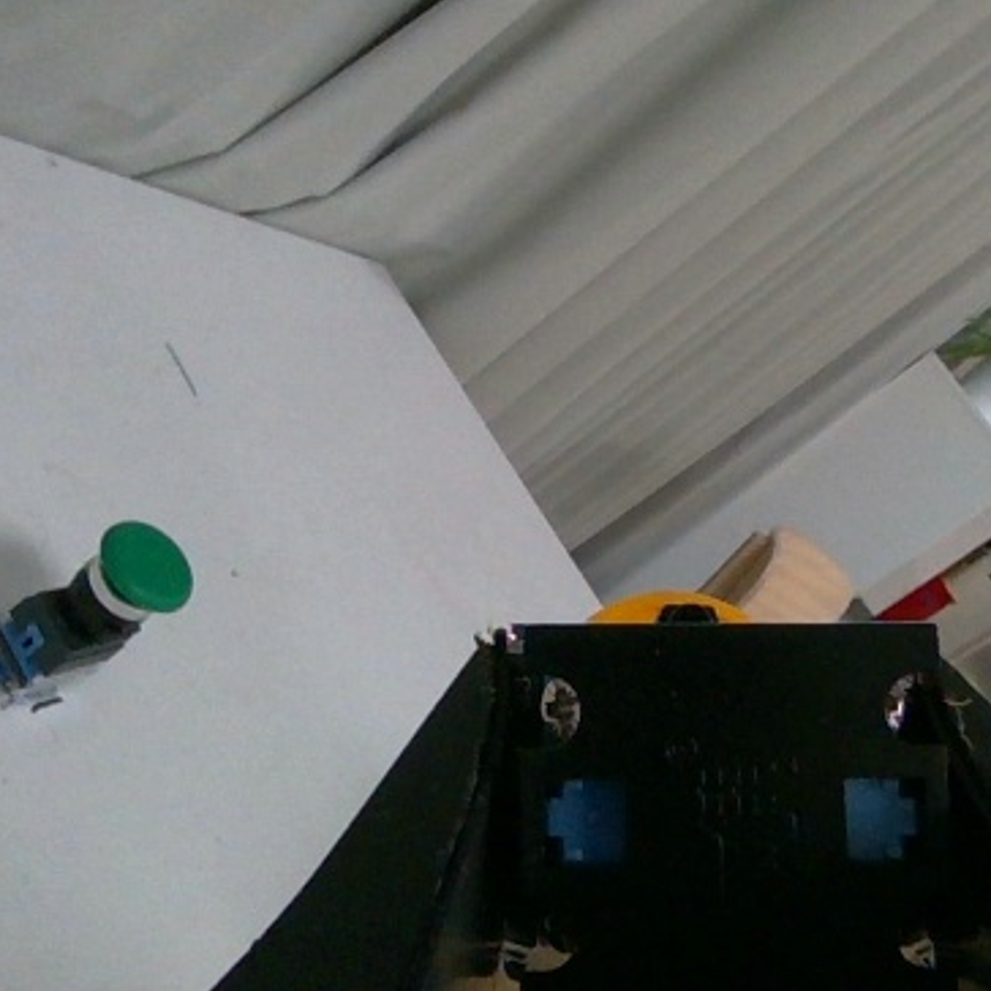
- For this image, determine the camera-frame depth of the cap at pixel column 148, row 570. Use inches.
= 15.3
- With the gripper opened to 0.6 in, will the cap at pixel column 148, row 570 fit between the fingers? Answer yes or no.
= no
